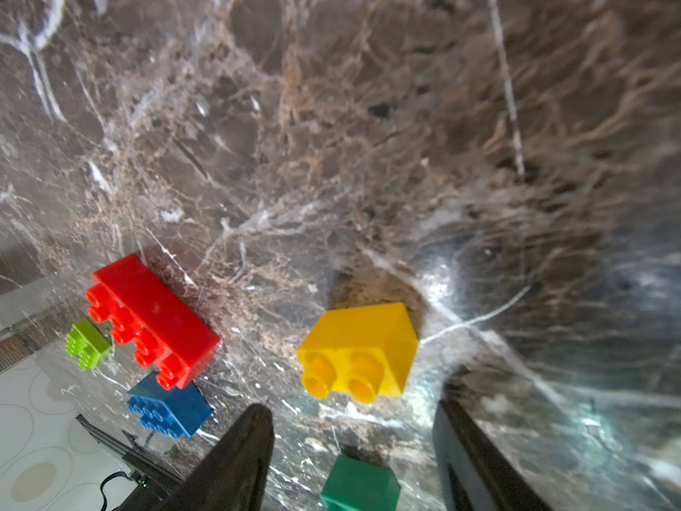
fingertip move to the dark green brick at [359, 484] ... Right: 0.002 m / down: 0.062 m / forward: 0.013 m.
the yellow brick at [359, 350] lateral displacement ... Right: 0.001 m.
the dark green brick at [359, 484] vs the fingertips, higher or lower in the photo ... Lower.
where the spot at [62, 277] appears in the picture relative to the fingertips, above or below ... Above.
